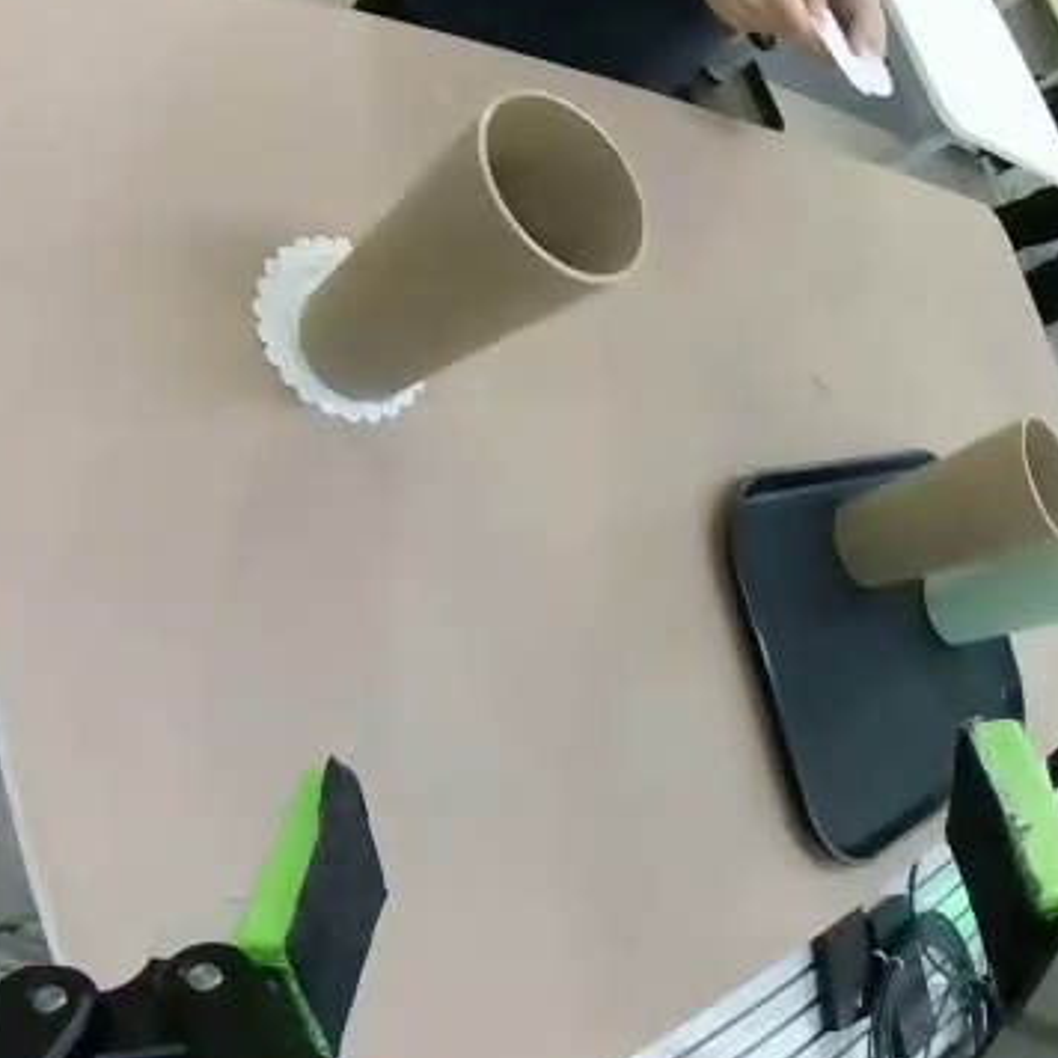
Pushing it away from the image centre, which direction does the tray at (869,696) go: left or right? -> right
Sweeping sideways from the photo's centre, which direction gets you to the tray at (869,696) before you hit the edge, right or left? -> right
